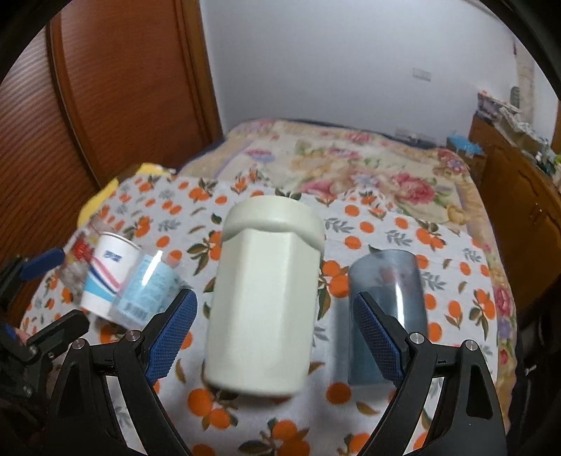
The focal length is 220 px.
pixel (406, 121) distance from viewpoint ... 1.489 m.
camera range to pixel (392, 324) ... 0.076 m.
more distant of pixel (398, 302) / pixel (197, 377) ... Pixel (197, 377).
